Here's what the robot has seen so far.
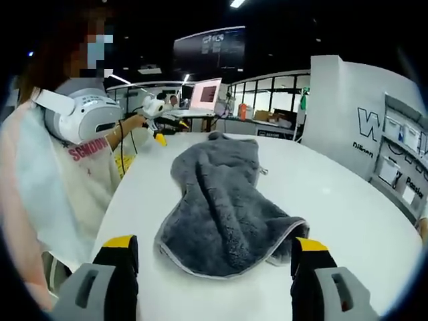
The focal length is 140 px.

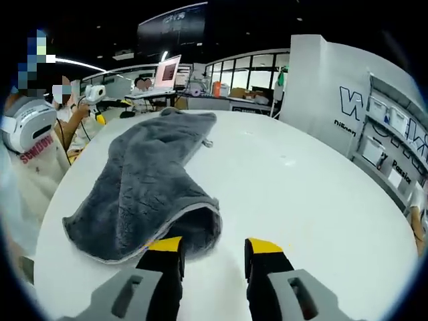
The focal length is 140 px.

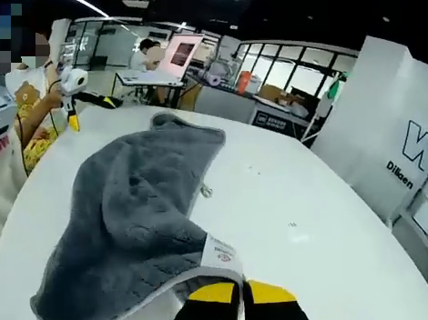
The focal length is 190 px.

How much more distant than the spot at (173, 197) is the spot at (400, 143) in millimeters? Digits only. 1218
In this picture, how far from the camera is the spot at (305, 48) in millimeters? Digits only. 3708
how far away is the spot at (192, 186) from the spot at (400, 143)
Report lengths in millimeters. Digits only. 2636
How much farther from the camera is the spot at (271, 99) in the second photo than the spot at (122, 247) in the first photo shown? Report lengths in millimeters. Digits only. 2299
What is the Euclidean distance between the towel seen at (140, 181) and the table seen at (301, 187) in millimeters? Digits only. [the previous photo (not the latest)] 312
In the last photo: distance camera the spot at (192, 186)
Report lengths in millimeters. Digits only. 396
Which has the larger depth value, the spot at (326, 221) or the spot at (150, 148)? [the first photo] spot at (150, 148)
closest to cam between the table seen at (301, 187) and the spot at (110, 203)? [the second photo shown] spot at (110, 203)
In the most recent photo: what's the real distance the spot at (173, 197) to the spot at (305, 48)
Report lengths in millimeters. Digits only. 4922
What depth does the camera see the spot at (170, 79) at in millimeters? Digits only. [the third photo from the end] 5241
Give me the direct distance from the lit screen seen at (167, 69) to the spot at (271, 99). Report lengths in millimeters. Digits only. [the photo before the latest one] 2325
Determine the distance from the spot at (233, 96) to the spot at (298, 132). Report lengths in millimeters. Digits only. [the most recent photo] 1136
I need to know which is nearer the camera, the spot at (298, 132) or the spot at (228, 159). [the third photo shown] spot at (228, 159)
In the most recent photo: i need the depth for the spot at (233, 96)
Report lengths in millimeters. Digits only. 2115
